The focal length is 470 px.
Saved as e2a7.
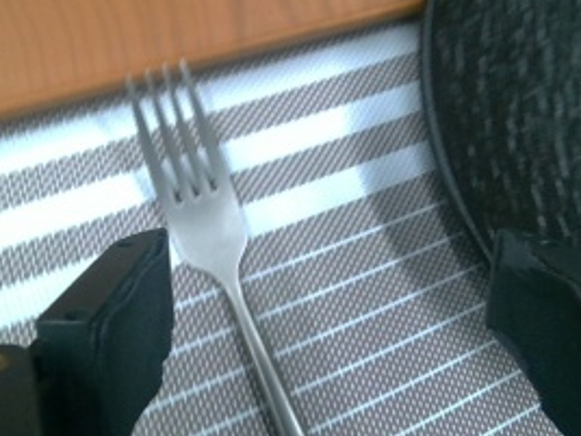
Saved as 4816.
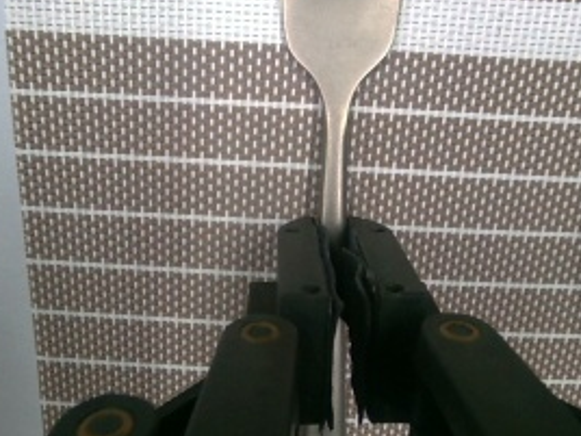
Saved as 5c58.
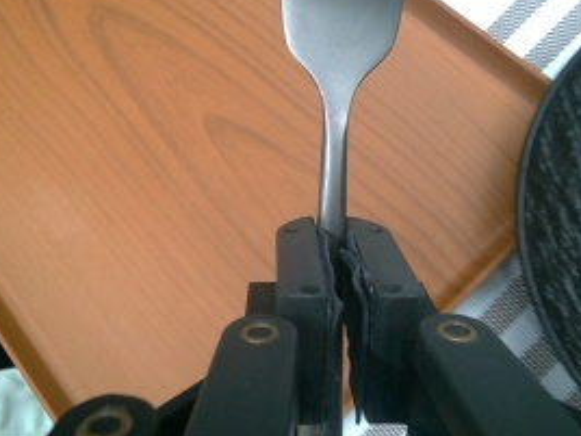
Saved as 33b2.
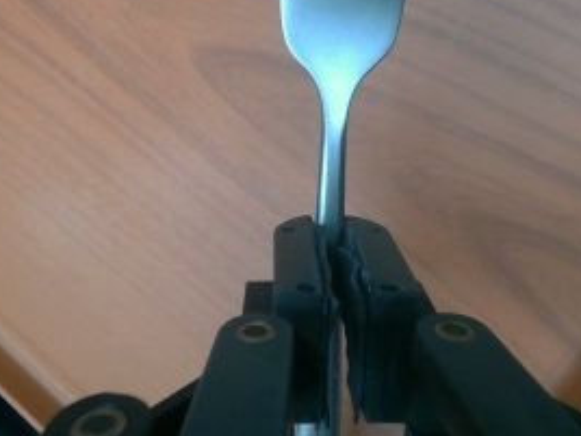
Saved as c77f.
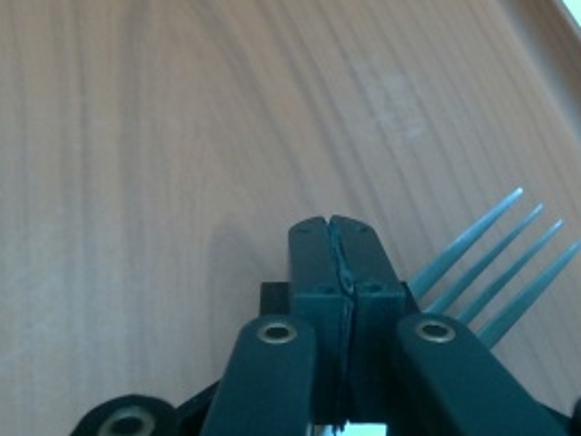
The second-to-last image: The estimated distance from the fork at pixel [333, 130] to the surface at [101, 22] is 11.9 cm.
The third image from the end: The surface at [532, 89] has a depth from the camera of 21.4 cm.
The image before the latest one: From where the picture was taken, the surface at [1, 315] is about 19.3 cm away.
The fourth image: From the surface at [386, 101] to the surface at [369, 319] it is 8.1 cm.
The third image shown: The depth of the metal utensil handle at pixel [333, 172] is 9.6 cm.
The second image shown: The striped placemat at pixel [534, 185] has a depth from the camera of 10.6 cm.
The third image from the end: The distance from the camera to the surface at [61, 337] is 23.3 cm.
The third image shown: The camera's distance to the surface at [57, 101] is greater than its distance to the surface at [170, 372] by 4.8 cm.
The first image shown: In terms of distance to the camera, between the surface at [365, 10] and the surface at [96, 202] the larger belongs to the surface at [365, 10].
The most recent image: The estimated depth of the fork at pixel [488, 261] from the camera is 12.4 cm.
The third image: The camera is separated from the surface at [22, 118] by 26.8 cm.
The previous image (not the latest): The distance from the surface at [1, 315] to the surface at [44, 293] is 2.6 cm.
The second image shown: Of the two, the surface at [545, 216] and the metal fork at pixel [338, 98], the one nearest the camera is the metal fork at pixel [338, 98].
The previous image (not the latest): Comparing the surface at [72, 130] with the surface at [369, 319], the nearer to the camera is the surface at [369, 319].
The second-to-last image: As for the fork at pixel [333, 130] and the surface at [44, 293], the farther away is the surface at [44, 293].
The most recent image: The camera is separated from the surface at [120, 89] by 13.8 cm.
